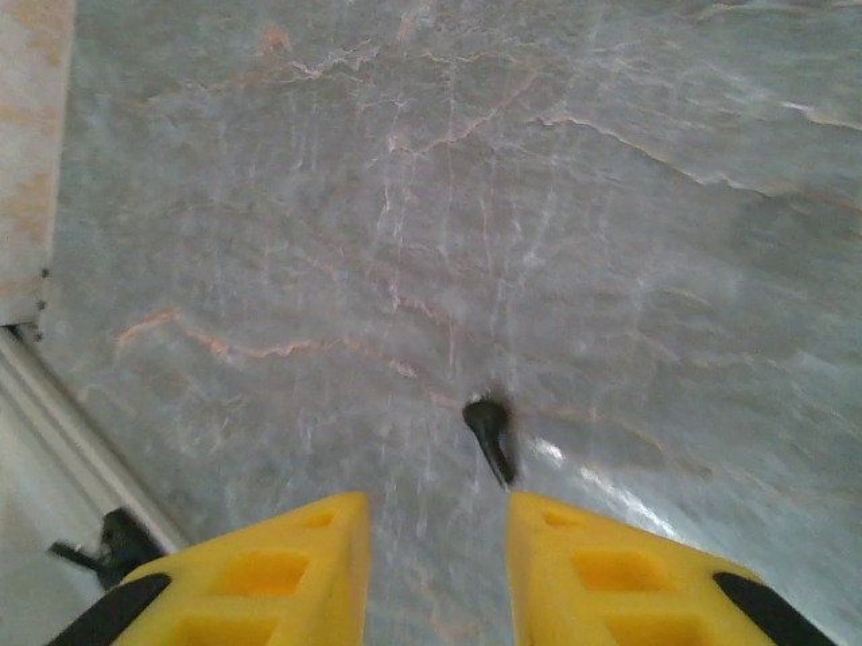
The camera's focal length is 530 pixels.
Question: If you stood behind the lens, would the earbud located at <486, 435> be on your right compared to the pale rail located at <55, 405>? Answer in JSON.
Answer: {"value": "yes"}

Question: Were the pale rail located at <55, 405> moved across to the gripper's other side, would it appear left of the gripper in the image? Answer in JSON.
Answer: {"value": "no"}

